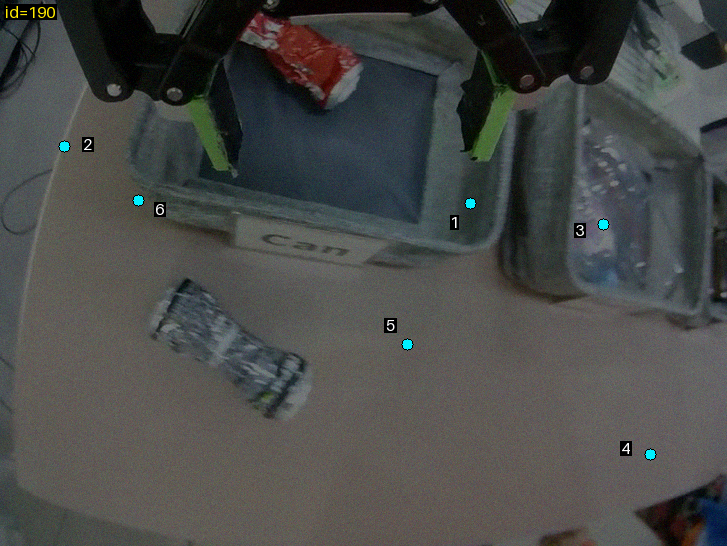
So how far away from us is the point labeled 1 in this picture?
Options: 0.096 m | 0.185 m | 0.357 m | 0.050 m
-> 0.357 m
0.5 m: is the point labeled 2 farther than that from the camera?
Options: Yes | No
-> No
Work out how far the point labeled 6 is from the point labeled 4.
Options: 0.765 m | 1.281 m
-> 0.765 m
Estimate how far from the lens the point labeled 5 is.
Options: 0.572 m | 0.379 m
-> 0.379 m
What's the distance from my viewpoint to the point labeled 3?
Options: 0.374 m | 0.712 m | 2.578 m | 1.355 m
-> 0.374 m
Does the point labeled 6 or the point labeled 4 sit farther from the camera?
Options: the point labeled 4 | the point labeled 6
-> the point labeled 4
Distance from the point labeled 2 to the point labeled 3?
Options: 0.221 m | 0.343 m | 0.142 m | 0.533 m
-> 0.533 m
